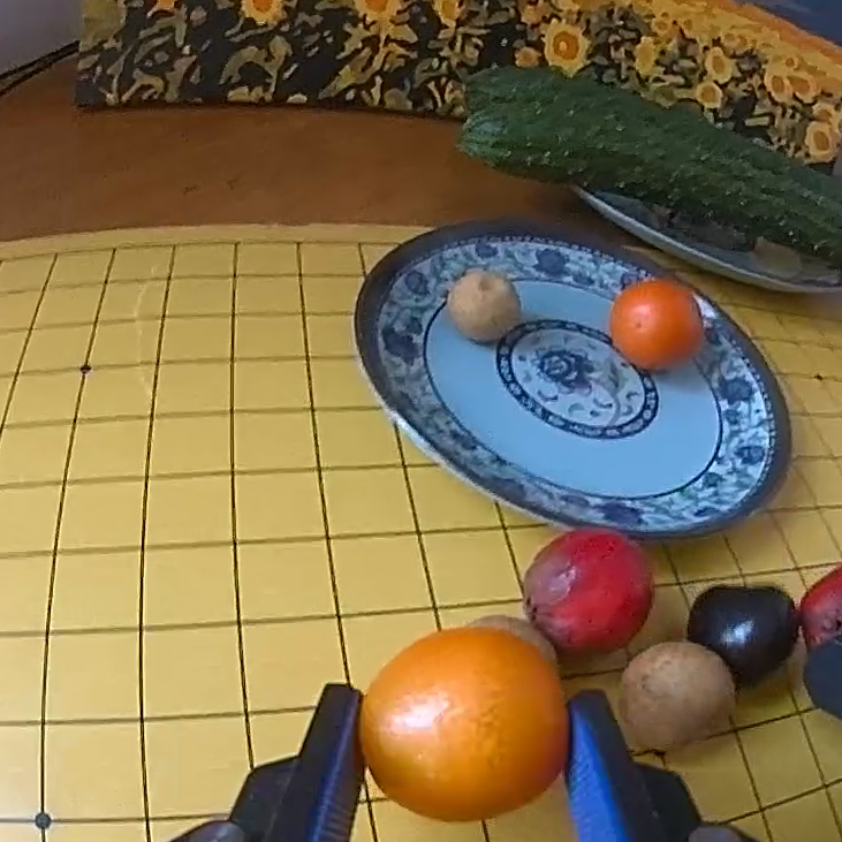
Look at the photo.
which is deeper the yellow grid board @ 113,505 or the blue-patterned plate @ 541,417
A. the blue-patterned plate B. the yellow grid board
A.
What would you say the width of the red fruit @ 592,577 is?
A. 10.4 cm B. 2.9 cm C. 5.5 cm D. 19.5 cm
B.
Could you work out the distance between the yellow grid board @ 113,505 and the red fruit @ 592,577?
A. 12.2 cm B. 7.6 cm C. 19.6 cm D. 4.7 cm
A.
